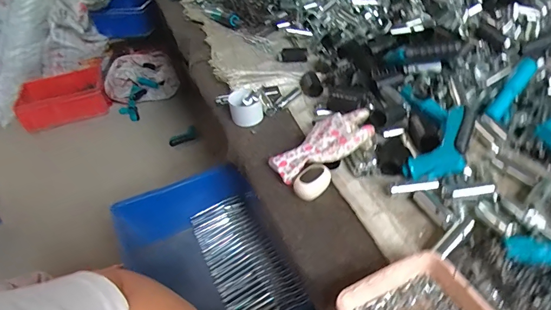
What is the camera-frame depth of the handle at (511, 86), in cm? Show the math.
Opposite edges: (531, 57), (493, 119)
Actual size across the line of sight ≈ 13.1 cm
Size in pixels = √((531 − 493)² + (119 − 57)²) = 73 px
Focal length ≈ 390 px
Distance = focal length × actual size / size in pixels = 390 × 13.1 / 73 = 70.0 cm
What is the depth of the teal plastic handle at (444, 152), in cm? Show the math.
Opposite edges: (463, 106), (405, 176)
Actual size across the line of sight ≈ 13.9 cm
Size in pixels = √((463 − 405)² + (176 − 106)²) = 91 px
Distance = focal length × actual size / size in pixels = 390 × 13.9 / 91 = 59.6 cm
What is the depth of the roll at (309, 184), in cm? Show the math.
Opposite edges: (298, 196), (327, 167)
Actual size across the line of sight ≈ 6.5 cm
Size in pixels = √((327 − 298)² + (196 − 167)²) = 41 px
Distance = focal length × actual size / size in pixels = 390 × 6.5 / 41 = 61.8 cm
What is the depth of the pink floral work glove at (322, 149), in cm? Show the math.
Opposite edges: (269, 166), (370, 113)
Actual size across the line of sight ≈ 18.8 cm
Size in pixels = √((370 − 269)² + (166 − 113)²) = 114 px
Distance = focal length × actual size / size in pixels = 390 × 18.8 / 114 = 64.3 cm
